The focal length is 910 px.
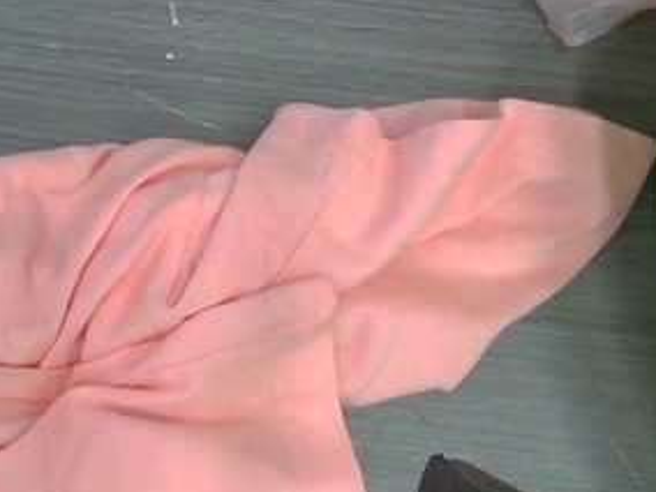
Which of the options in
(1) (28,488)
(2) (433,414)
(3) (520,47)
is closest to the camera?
(1) (28,488)

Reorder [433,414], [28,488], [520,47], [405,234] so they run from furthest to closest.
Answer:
1. [520,47]
2. [433,414]
3. [405,234]
4. [28,488]

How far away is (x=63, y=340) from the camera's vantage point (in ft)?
1.004

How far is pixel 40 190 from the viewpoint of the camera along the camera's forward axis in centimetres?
33.6

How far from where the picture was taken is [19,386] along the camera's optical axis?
0.298 meters

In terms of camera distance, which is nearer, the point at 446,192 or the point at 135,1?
the point at 446,192

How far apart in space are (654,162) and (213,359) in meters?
0.200

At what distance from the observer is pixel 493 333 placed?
35.8 cm

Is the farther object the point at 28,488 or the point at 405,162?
the point at 405,162

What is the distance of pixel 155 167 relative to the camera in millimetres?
325

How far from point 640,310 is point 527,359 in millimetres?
49

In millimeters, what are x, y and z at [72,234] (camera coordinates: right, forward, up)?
(-91, 318, 5)

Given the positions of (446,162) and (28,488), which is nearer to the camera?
(28,488)

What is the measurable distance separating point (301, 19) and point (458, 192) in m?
0.097

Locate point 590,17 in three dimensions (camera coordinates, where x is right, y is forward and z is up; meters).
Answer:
(0.099, 0.386, 0.087)

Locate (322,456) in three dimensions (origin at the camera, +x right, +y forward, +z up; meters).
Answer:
(-0.002, 0.319, -0.074)

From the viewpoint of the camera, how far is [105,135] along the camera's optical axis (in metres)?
0.363

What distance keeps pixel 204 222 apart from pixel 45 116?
0.097m

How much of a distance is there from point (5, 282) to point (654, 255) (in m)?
0.252

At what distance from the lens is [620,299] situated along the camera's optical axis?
0.380 metres

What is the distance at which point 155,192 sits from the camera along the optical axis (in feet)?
1.048

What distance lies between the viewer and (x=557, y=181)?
366mm

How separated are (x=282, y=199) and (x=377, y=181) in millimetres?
37
